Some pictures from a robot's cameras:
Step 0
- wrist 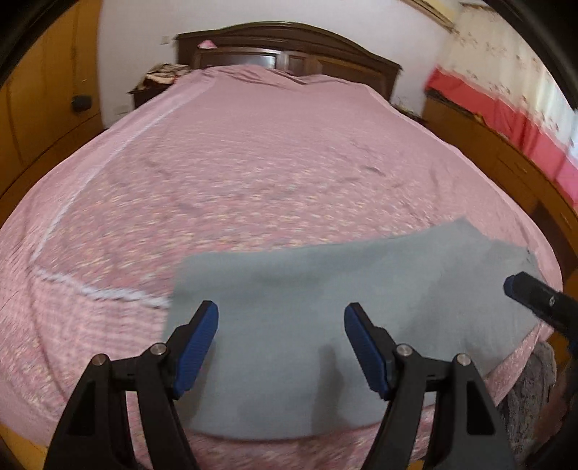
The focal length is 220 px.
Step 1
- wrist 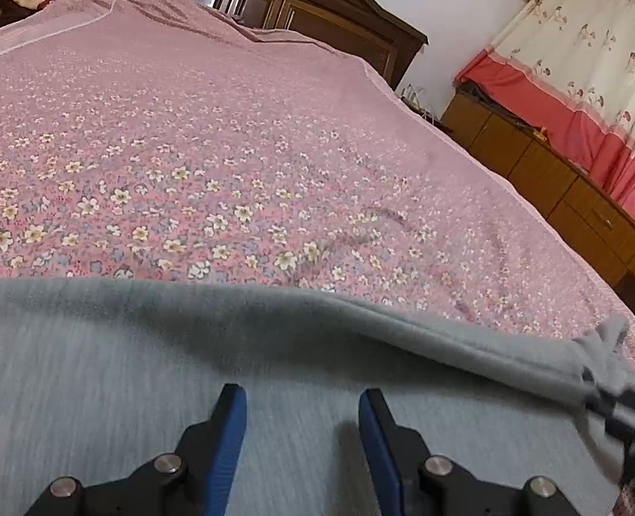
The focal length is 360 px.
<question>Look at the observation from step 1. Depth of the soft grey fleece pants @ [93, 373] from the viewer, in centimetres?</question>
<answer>Approx. 9.2 cm</answer>
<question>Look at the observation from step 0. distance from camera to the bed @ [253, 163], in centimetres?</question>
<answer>Approx. 33.6 cm</answer>
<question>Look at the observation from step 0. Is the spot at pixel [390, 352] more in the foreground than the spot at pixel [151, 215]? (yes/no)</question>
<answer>Yes</answer>
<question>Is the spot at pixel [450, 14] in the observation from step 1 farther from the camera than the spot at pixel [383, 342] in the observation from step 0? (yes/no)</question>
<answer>Yes</answer>
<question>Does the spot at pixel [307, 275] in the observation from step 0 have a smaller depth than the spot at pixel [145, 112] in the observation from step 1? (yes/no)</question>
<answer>Yes</answer>
